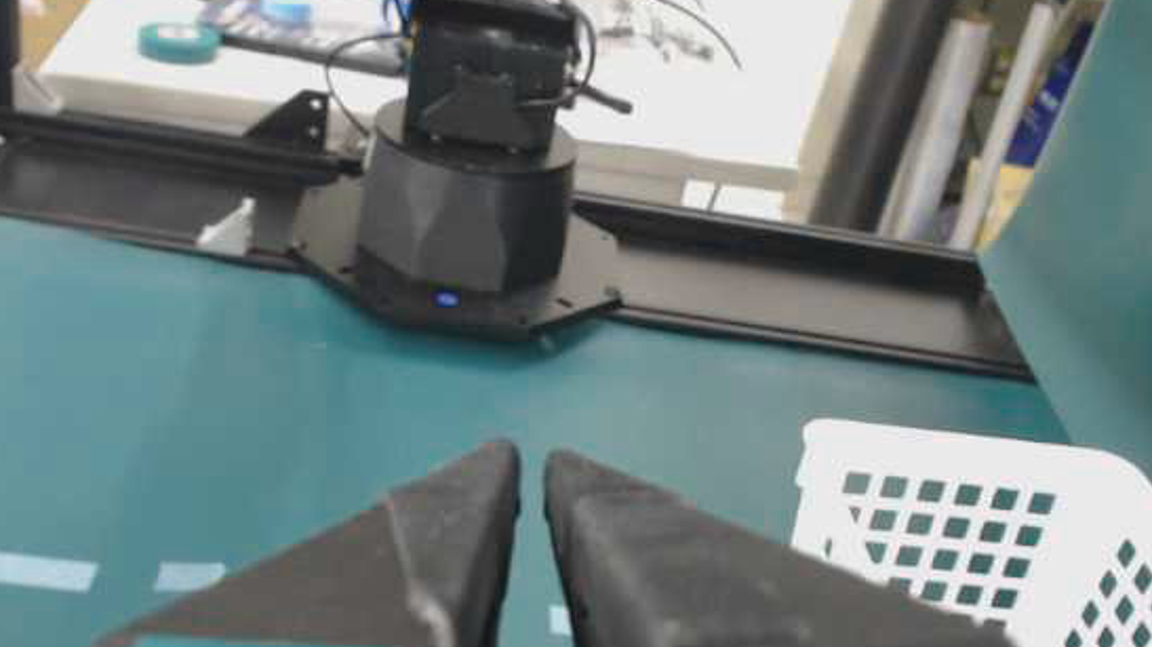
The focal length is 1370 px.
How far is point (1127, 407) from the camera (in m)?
0.763
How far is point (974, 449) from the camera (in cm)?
53.3
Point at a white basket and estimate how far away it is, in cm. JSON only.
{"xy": [1049, 544], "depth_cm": 55.5}
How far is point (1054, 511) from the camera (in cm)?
55.2
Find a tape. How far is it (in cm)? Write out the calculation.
Pixel: (165, 41)
Edge pixels: (140, 44), (220, 44)
Apparent size = 220 - 140 = 80 px
Actual size ~ 7.0 cm
Depth = focal length * actual size / apparent size = 1370 * 7.0 / 80 = 119.9 cm
